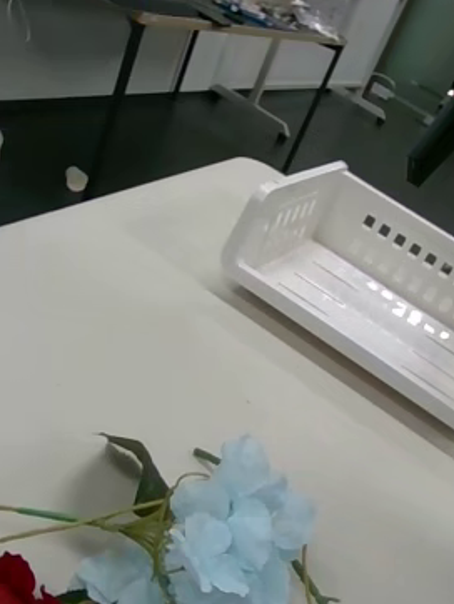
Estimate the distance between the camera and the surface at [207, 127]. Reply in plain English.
The camera is 351 centimetres from the surface at [207, 127].
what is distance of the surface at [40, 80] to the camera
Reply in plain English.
Around 278 centimetres.
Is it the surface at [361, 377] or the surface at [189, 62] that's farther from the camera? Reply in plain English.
The surface at [189, 62] is deeper.
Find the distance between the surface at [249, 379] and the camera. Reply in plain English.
Maybe 63 centimetres.
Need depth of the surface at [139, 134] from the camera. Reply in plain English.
That's 307 centimetres.
